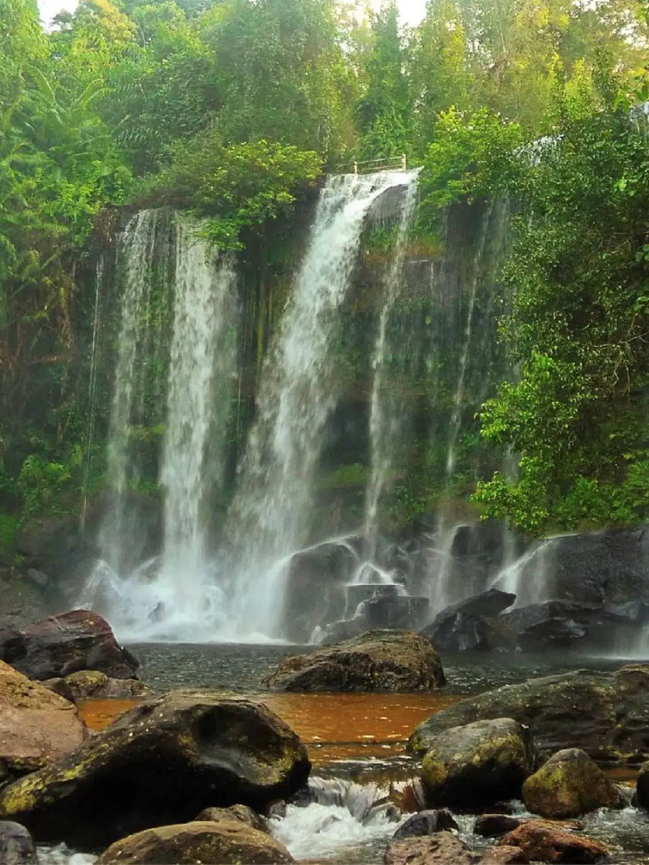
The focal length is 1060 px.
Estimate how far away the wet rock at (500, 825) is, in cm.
697.3
